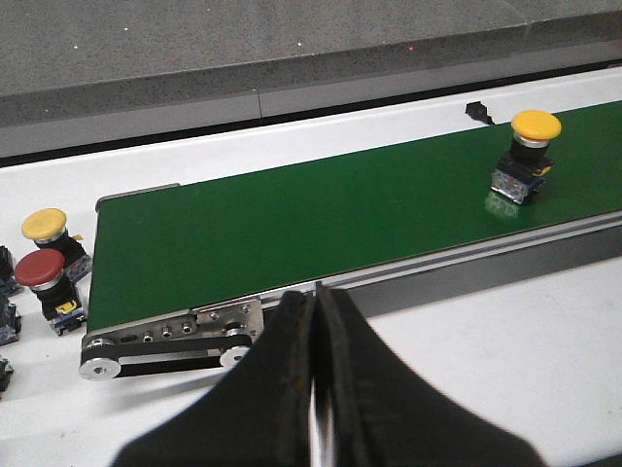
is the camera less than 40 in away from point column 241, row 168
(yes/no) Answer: yes
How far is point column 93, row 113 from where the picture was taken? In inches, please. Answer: It's 23.4 in away.
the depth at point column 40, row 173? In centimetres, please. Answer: Approximately 59.9 cm.
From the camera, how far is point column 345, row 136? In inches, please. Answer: Somewhere near 24.9 in.
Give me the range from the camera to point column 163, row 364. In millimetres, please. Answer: Maybe 376 mm.
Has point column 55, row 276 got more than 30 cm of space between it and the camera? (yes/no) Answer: yes
